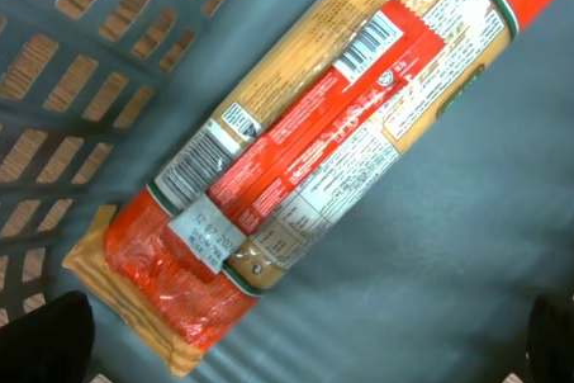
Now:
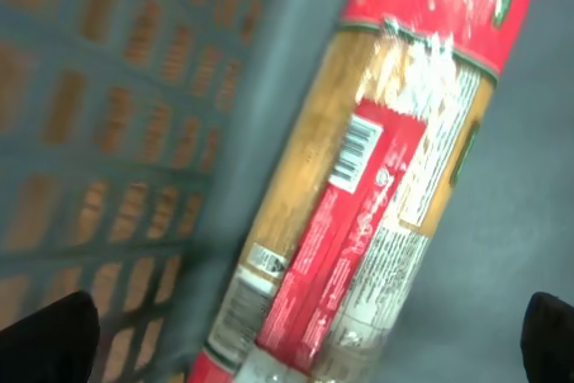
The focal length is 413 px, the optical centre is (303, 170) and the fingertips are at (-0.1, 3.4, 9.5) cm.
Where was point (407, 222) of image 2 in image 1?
[388, 132]
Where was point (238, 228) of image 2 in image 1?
[217, 89]
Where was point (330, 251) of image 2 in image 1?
[310, 130]
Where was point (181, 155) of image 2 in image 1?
out of view
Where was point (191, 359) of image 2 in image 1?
[128, 196]
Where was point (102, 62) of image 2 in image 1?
out of view
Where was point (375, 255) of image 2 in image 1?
[348, 151]
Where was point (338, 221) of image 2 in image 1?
[329, 105]
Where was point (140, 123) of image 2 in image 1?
out of view
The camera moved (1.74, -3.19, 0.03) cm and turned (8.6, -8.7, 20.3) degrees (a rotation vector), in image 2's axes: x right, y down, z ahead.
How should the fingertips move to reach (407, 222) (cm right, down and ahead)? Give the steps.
Same point in image 1: (388, 132)
Lens distortion: small
Without the rotation = (388, 132) rotated by (-8.6, 8.7, -20.3) degrees = (445, 153)
Disparity in y = 153 − 222 = -69 px
Pixels from centre = 153 − 170 = -17 px
Depth = (focal length × move down − pixels from centre × move ahead) ÷ disparity = (413 × (-3.19) − (-17) × 0.03) ÷ (-69) = (-1317.47 − (-0.51)) ÷ (-69) = -1316.96 ÷ (-69) = 19.1 cm
Right of the camera = (x − centre x) × depth ÷ focal length = (407 − 303) × 19.1 ÷ 413 = 4.8 cm
Down from the camera = (y − centre y) × depth ÷ focal length = (222 − 170) × 19.1 ÷ 413 = 2.4 cm
From the fingertips = (right, down, depth) − fingertips = (4.8, 2.4, 19.1) − (-0.1, 3.4, 9.5) = (4.9, -1.0, 9.6) cm
If I closed now, would that point be between the fingertips? no
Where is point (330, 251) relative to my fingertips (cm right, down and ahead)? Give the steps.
Same point in image 1: (310, 130)
Lens distortion: small
Without the rotation = (310, 130) rotated by (-8.6, 8.7, -20.3) degrees = (368, 180)
Disparity in y = 180 − 251 = -71 px
Pixels from centre = 180 − 170 = 10 px
Depth = (focal length × move down − pixels from centre × move ahead) ÷ disparity = (413 × (-3.19) − 10 × 0.03) ÷ (-71) = (-1317.47 − 0.3) ÷ (-71) = -1317.77 ÷ (-71) = 18.6 cm
Right of the camera = (x − centre x) × depth ÷ focal length = (330 − 303) × 18.6 ÷ 413 = 1.2 cm
Down from the camera = (y − centre y) × depth ÷ focal length = (251 − 170) × 18.6 ÷ 413 = 3.6 cm
From the fingertips = (right, down, depth) − fingertips = (1.2, 3.6, 18.6) − (-0.1, 3.4, 9.5) = (1.3, 0.2, 9.1) cm
If I closed now, would that point be between the fingertips? no
